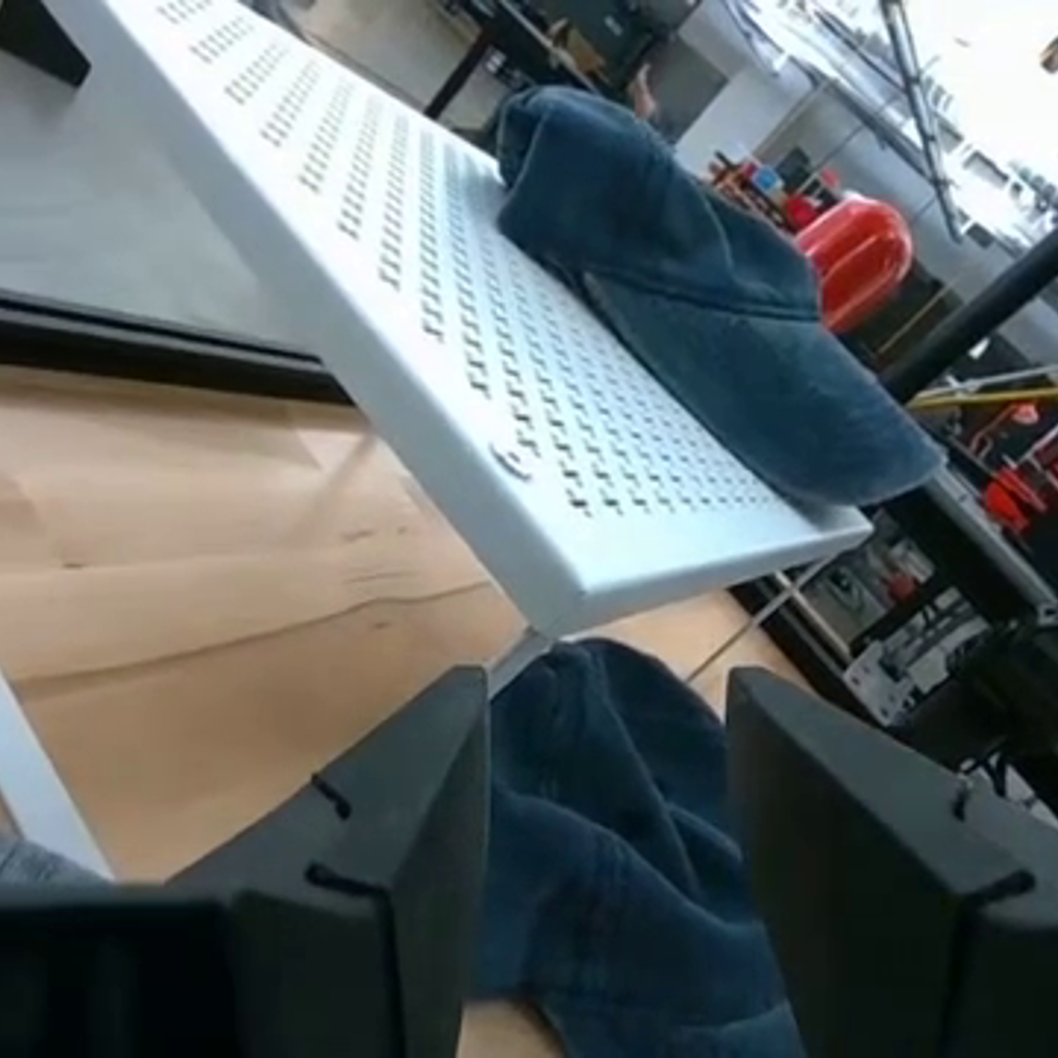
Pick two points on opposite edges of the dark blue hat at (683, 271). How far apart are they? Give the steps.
Physical span: about 19.7 cm
Endpoints: (505, 100), (909, 489)
Apparent span = sqrt((909 - 505)^2 + (489 - 100)^2) = 561 px
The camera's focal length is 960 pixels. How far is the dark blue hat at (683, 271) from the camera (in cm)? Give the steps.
Depth = focal length * physical span / apparent span = 960 * 19.7 / 561 = 33.7 cm
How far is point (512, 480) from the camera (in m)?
0.164
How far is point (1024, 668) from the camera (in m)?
0.660
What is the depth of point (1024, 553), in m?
1.138
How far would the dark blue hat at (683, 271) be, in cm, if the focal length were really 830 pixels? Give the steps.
Depth = focal length * physical span / apparent span = 830 * 19.7 / 561 = 29.1 cm
